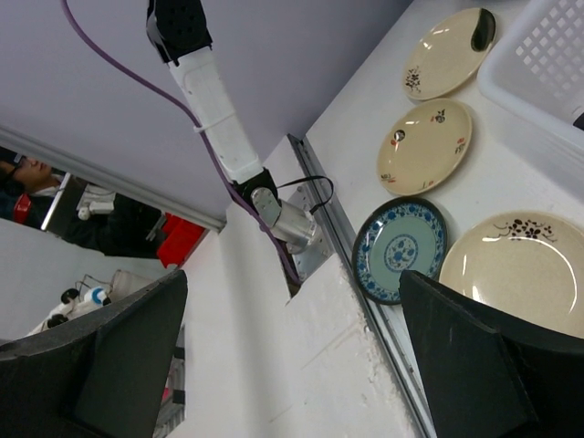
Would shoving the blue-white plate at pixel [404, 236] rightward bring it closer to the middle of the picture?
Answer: no
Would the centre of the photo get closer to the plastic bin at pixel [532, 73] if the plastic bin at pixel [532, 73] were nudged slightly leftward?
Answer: yes
